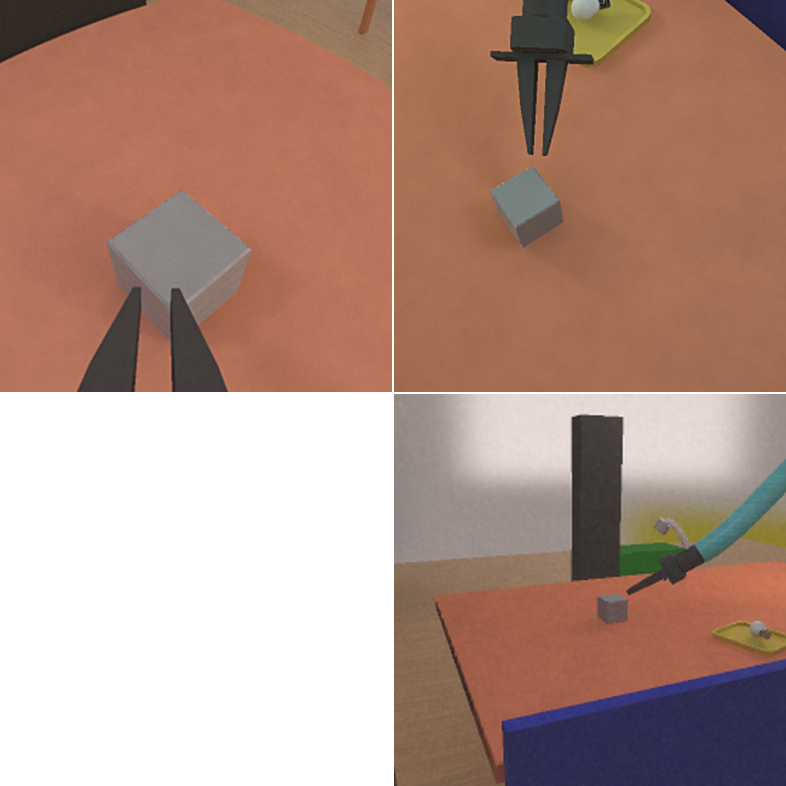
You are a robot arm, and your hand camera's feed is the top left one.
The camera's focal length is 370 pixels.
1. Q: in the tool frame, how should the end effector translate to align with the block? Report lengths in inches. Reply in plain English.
It needs 0.4 inches to the right and 0.0 inches up.
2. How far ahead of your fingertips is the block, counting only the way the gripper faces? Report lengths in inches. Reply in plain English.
The block: 1.3 inches.
